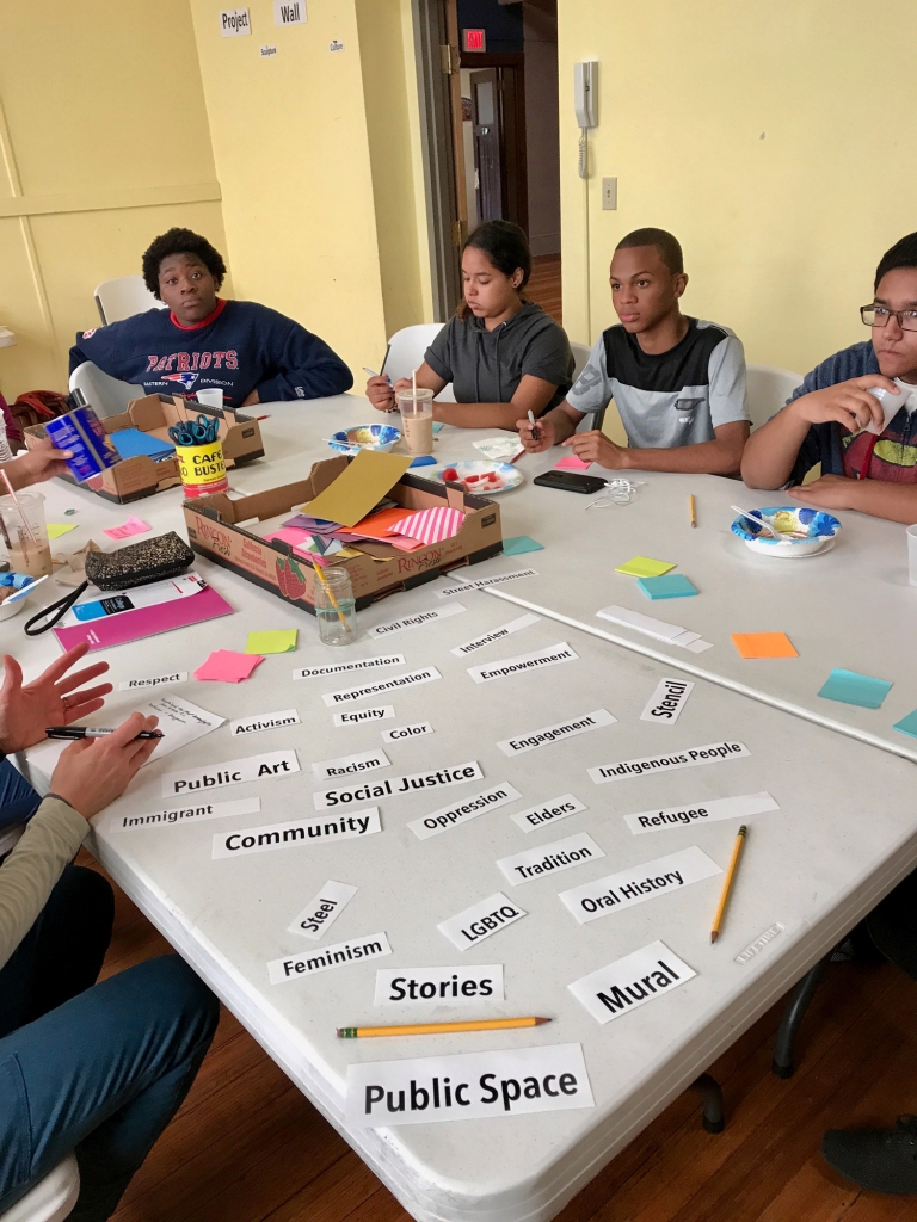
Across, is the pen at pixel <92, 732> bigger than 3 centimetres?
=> No.
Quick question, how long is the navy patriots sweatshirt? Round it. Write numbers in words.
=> Sixty-six centimetres.
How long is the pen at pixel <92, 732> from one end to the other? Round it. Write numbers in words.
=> Fourteen centimetres.
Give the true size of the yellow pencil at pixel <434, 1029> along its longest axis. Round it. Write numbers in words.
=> Nineteen centimetres.
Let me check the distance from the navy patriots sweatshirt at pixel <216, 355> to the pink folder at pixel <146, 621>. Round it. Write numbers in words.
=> One hundred thirty-six centimetres.
